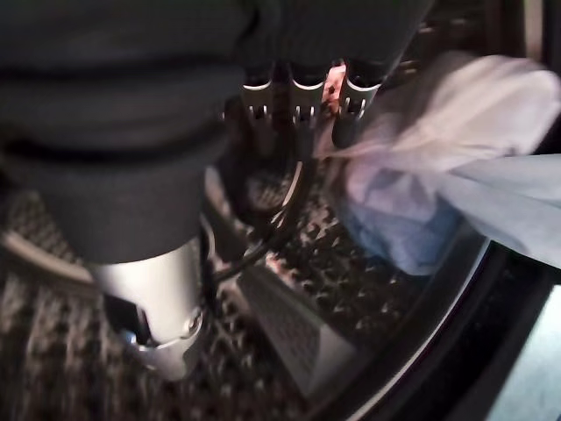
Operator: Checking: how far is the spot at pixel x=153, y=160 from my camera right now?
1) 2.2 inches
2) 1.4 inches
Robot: 1)
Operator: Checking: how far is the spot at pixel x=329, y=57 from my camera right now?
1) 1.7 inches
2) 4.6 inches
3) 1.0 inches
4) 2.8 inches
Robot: 4)
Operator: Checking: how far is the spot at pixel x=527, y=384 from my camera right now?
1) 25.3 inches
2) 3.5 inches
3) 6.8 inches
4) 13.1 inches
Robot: 3)
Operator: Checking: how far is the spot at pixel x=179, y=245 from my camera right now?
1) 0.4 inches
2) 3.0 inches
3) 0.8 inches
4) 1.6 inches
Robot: 2)
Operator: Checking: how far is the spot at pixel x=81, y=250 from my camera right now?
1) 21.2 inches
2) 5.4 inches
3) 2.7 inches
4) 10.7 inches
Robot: 3)
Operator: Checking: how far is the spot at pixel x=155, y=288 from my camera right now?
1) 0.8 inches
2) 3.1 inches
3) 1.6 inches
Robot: 2)
